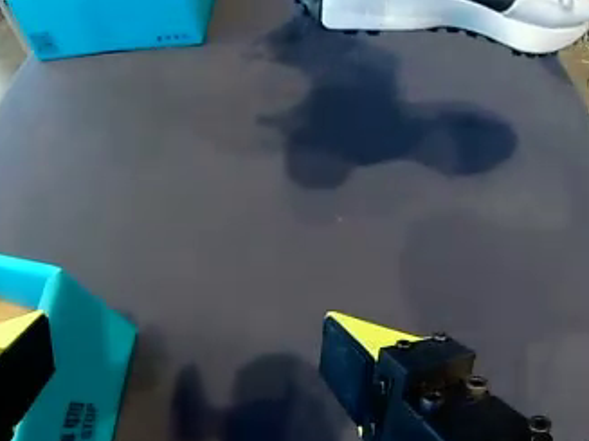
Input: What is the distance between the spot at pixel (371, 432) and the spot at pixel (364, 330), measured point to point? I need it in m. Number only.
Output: 0.030
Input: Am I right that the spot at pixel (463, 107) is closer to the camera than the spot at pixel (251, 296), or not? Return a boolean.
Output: false
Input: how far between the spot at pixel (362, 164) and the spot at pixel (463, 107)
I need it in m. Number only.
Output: 0.185
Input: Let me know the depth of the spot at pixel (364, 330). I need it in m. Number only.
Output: 0.105
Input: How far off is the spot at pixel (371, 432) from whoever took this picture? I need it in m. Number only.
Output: 0.085
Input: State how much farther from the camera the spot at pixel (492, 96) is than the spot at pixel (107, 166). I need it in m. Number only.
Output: 0.074
